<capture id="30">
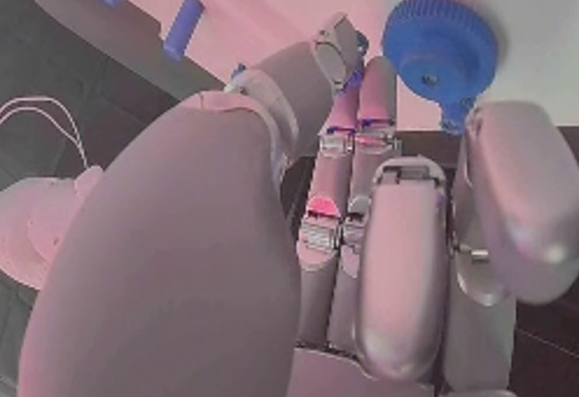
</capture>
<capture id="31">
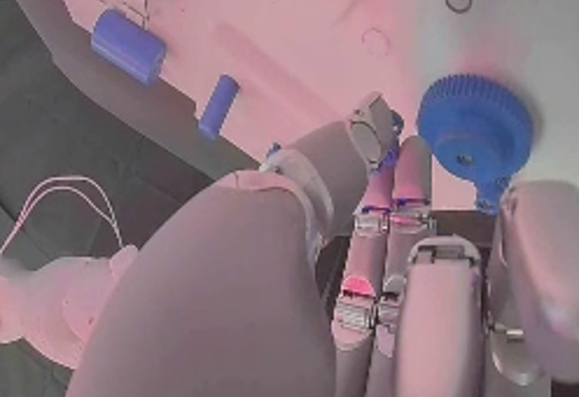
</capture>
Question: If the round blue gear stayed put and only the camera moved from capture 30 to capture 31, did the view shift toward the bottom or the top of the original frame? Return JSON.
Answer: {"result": "the top"}

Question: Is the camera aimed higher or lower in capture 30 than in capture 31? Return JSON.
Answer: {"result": "lower"}

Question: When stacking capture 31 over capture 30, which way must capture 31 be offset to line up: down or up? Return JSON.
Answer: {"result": "up"}

